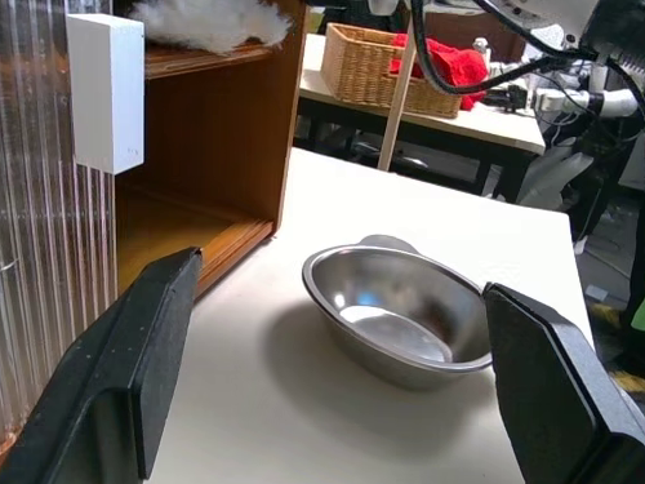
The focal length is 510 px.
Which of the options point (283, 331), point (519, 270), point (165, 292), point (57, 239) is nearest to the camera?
point (165, 292)

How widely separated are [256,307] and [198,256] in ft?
0.971

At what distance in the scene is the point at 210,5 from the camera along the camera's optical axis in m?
0.286

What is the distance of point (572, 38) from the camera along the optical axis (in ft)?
0.942

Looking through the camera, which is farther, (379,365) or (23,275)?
(379,365)

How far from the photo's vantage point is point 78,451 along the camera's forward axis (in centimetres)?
6.3

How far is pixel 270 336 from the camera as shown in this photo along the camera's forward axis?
370mm

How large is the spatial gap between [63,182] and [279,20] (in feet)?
0.692

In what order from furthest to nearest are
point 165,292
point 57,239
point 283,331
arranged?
point 283,331 > point 57,239 > point 165,292

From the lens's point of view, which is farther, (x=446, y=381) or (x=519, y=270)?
(x=519, y=270)

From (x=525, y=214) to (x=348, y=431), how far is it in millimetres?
503

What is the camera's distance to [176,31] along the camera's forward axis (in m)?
0.284

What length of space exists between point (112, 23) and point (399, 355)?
0.756 ft

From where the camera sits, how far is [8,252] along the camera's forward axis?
0.624ft

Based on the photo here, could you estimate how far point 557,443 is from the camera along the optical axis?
0.260 feet

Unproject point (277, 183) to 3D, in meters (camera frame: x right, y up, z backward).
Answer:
(-0.041, 0.053, -0.469)

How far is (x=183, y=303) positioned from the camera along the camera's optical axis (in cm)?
9.6

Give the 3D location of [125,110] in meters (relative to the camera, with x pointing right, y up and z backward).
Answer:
(-0.079, 0.053, -0.203)

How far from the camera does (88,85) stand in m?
0.194

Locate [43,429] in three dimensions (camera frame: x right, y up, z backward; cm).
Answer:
(-3.5, -2.3, -6.2)

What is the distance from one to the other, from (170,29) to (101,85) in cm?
10.8

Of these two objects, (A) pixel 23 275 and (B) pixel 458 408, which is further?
(B) pixel 458 408

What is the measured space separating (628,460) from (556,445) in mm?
12
